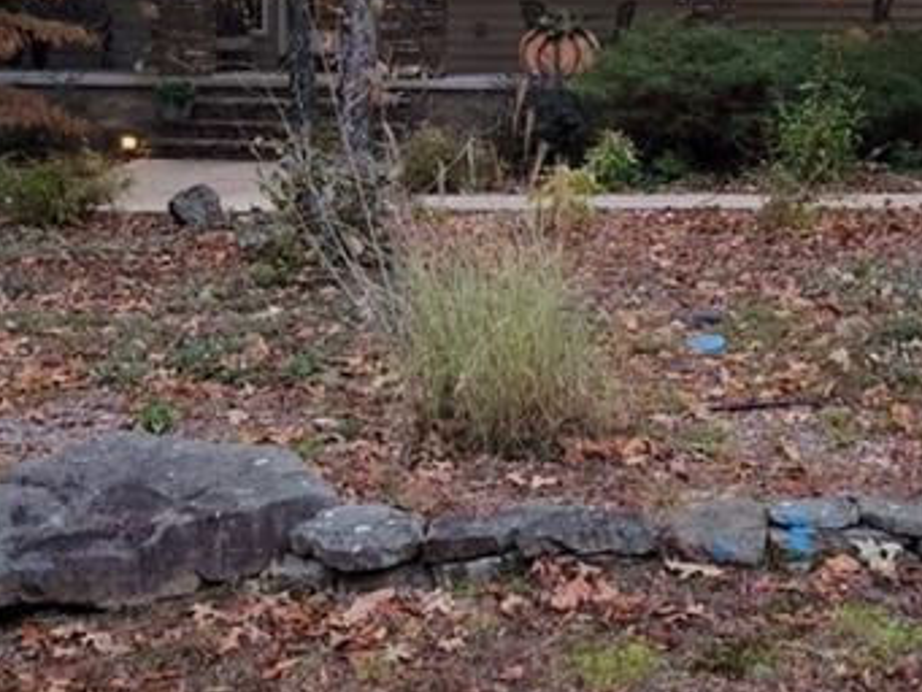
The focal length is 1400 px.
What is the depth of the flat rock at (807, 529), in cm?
372.3
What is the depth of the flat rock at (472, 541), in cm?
362.5
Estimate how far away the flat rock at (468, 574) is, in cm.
359.2
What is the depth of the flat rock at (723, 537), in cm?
366.6
